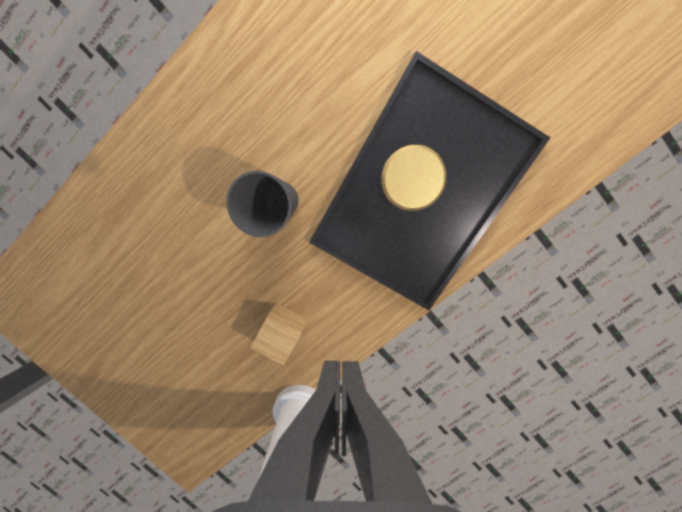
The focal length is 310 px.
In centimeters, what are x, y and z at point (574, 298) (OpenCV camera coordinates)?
(106.3, 19.1, 139.3)

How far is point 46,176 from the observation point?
1.37 meters

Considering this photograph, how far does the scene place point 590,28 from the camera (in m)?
0.39

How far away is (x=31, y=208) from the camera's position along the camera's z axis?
1410 mm

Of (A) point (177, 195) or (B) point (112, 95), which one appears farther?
(B) point (112, 95)

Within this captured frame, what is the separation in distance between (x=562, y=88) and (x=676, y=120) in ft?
0.52

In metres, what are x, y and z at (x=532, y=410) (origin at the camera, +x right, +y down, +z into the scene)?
(0.958, 0.771, 1.536)

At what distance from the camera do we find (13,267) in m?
0.50

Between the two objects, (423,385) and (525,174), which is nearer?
(525,174)

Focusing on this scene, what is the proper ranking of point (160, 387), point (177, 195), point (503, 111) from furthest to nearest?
point (160, 387) → point (177, 195) → point (503, 111)

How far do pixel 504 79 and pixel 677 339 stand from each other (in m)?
1.79

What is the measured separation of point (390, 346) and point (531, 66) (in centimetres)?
128.6

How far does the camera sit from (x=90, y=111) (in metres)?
1.30

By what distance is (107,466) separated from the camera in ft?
5.72

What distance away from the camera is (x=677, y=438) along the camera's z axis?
1.54 m

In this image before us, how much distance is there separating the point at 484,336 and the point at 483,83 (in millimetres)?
1308

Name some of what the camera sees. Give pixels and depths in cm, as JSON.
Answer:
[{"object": "cube", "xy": [279, 334], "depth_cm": 44.6}, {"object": "cup", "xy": [260, 203], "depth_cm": 43.7}, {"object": "can", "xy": [413, 177], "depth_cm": 40.4}, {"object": "tray", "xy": [467, 203], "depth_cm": 44.3}]

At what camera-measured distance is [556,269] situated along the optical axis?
4.483 feet
